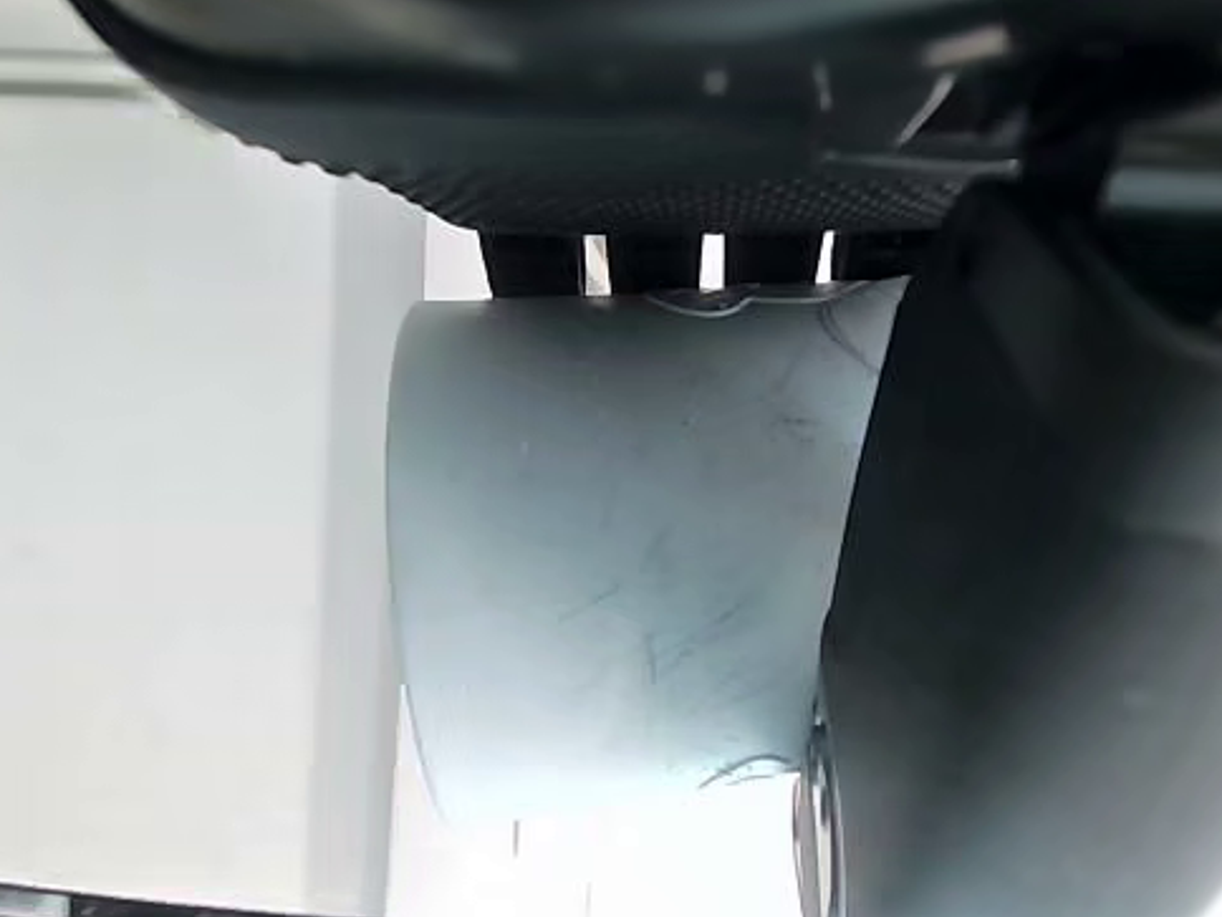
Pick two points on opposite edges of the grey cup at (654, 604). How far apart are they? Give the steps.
True size ~ 6.2 cm
Edge pixels: (639, 296), (664, 801)
Size in pixels = sqrt((664 - 639)**2 + (801 - 296)**2) = 506 px
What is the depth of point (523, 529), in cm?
8.5
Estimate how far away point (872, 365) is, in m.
0.095
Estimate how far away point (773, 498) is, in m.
0.086
